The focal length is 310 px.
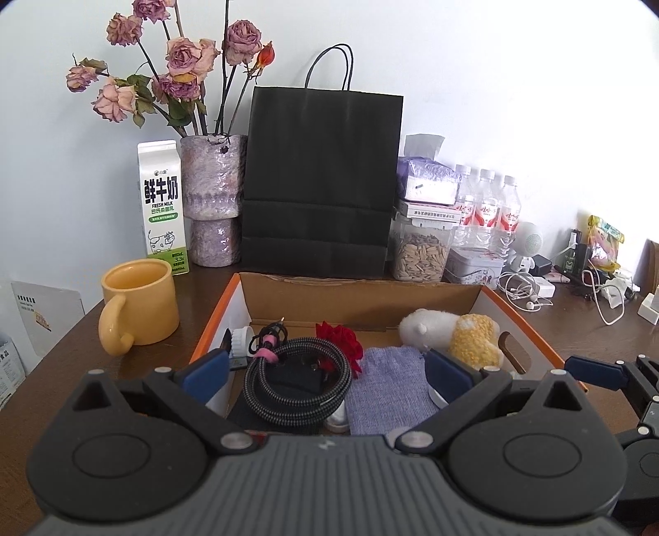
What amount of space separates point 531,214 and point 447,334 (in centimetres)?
52.1

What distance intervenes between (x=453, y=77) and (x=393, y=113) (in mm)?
228

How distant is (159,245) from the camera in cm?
45.7

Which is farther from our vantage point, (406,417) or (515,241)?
(515,241)

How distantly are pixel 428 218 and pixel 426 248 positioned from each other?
0.238ft

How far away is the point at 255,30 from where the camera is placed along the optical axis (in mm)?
329

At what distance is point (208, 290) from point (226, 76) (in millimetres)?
337

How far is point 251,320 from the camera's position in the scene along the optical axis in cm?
37.7

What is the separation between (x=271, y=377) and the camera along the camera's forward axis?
0.25m

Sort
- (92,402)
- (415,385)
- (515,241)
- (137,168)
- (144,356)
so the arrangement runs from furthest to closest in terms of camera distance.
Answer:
(515,241), (137,168), (144,356), (415,385), (92,402)

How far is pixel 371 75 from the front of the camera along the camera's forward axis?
507 mm

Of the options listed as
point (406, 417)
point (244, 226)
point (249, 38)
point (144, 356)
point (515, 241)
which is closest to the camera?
point (406, 417)

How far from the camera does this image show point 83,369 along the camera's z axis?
254 millimetres

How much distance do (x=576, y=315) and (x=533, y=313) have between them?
0.13 m

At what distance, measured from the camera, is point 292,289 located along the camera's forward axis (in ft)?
1.20

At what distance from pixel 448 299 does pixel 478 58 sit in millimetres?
536

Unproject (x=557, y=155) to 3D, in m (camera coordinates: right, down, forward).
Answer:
(0.572, -0.296, 0.561)

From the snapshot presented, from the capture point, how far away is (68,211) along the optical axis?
23.06 inches

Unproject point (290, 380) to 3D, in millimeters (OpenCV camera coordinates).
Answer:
(-32, 91, 253)

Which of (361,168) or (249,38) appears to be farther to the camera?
(361,168)

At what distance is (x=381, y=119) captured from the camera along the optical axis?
17.51 inches

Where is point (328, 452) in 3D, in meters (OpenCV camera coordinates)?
(0.000, 0.036, 0.055)

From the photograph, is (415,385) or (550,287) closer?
(415,385)
